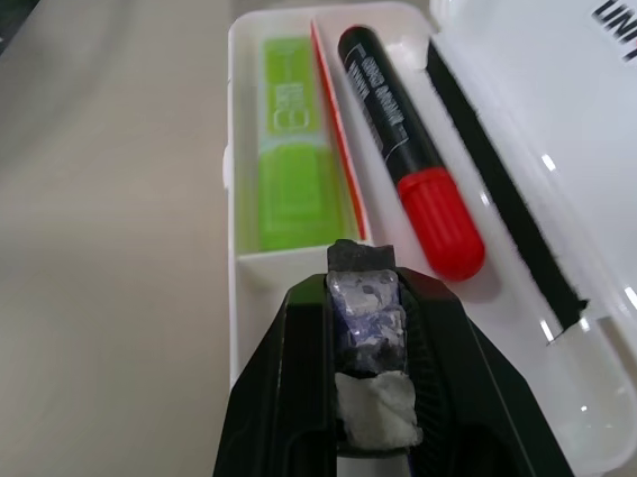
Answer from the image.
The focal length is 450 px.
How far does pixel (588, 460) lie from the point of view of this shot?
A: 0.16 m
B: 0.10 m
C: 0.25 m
B: 0.10 m

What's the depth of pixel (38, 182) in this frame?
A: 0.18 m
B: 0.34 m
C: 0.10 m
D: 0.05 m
A: 0.18 m

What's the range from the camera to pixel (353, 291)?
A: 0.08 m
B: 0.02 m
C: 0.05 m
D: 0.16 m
A: 0.08 m

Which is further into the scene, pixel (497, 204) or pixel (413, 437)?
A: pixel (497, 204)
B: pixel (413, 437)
A: pixel (497, 204)

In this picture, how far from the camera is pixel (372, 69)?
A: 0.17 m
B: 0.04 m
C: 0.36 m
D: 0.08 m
A: 0.17 m

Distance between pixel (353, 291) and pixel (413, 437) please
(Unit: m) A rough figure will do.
0.03 m

